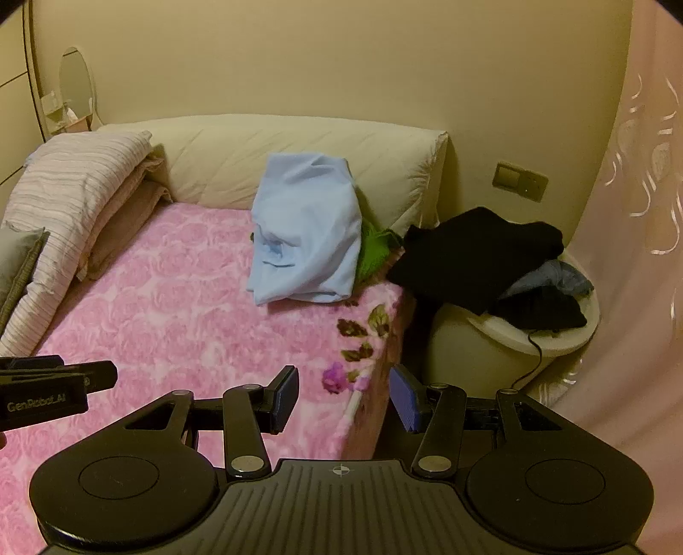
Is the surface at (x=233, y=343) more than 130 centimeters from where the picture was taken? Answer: No.
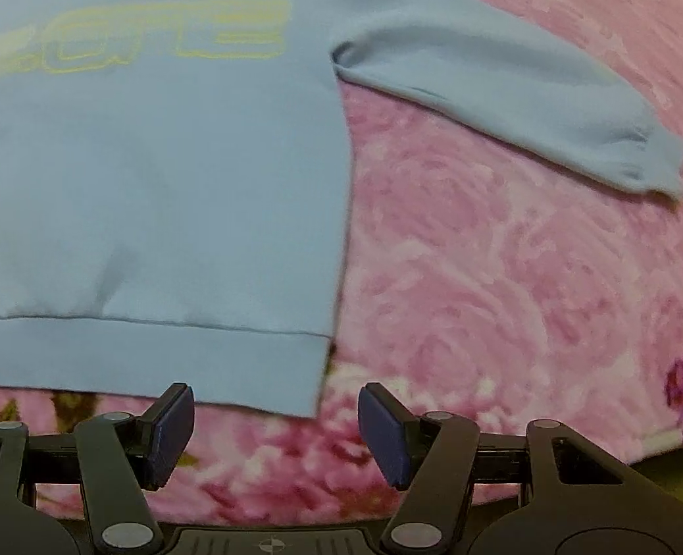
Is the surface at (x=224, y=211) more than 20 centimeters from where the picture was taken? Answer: Yes.
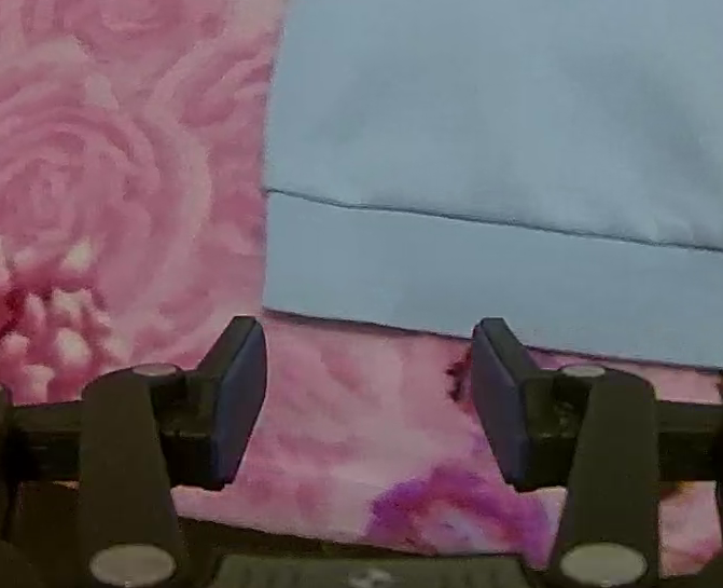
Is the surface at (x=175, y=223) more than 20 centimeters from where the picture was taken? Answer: Yes.
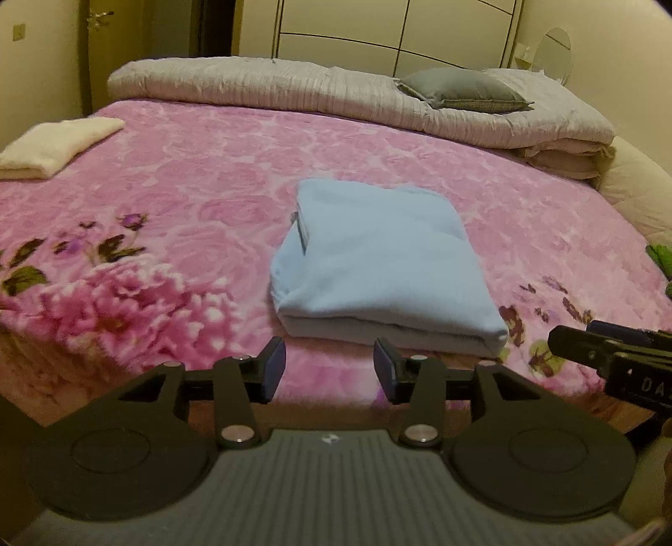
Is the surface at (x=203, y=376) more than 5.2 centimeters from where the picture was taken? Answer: Yes.
